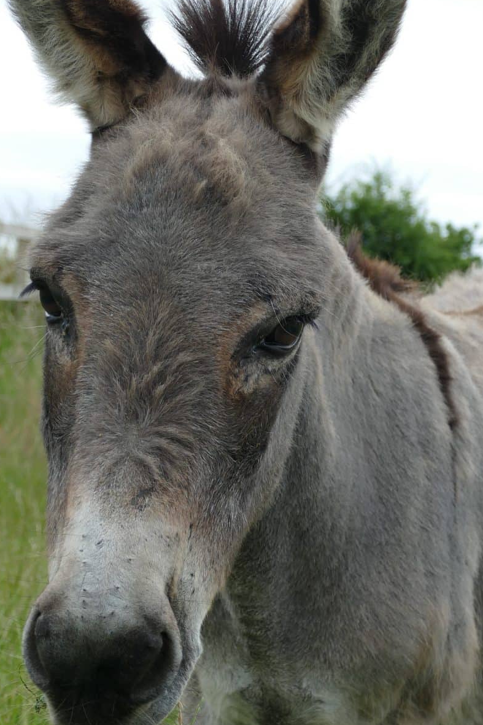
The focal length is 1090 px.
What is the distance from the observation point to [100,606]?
1.54m

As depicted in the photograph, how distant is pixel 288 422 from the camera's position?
217 cm

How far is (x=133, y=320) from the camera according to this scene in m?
1.85

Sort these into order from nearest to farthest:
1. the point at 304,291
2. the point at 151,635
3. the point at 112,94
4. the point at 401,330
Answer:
the point at 151,635 < the point at 304,291 < the point at 112,94 < the point at 401,330

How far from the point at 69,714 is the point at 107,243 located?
0.81 meters

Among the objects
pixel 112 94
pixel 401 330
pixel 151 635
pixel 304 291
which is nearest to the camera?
pixel 151 635

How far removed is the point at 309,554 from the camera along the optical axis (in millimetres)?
2401

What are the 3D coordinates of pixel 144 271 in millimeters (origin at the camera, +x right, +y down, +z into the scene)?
(-170, -159, 1899)

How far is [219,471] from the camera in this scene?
6.20 ft

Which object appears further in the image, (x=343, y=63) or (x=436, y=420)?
(x=436, y=420)

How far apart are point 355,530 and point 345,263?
25.2 inches

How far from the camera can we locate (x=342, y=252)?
2659 mm

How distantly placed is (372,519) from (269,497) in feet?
1.27

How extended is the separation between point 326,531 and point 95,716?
87 cm

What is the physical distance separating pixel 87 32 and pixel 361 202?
35.7ft

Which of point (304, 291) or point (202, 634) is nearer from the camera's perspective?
point (304, 291)

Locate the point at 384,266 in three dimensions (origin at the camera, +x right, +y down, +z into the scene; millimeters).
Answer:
(420, -284, 3220)

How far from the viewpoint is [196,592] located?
1.82 m

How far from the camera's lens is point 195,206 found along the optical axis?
78.1 inches

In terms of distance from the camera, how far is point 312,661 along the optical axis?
239 cm

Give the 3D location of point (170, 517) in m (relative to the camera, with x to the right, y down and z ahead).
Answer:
(-0.11, 0.25, 1.73)

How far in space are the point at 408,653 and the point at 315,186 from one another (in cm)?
105

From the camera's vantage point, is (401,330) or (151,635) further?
(401,330)
